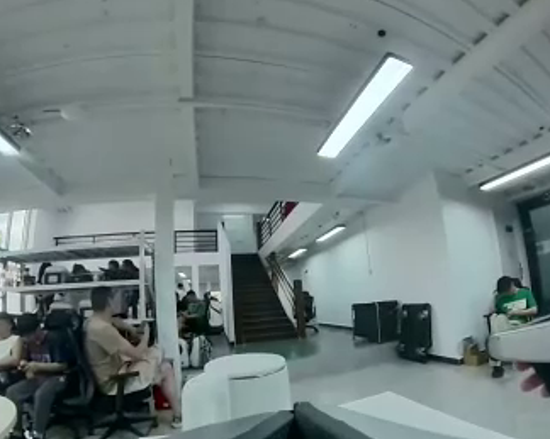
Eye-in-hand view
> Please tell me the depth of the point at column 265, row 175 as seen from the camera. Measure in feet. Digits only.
11.5
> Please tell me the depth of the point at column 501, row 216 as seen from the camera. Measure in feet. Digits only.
12.1
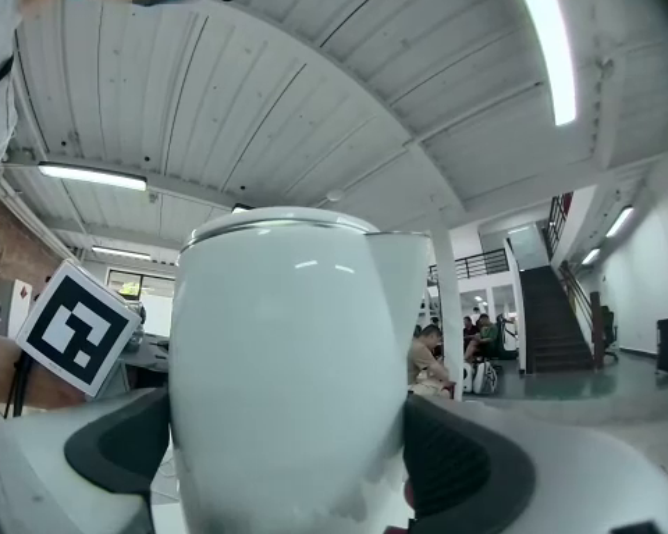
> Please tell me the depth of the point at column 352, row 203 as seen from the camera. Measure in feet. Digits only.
9.2
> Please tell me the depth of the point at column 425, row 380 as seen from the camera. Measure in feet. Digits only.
5.7
